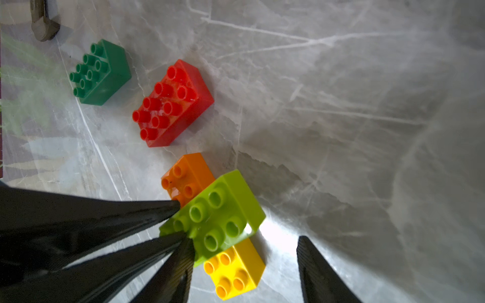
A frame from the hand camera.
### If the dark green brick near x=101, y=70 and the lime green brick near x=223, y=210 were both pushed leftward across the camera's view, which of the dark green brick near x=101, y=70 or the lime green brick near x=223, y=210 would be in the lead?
the dark green brick

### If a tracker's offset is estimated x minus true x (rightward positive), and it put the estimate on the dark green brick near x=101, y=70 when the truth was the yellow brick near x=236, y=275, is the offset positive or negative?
negative

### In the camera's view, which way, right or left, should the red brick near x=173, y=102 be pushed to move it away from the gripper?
left

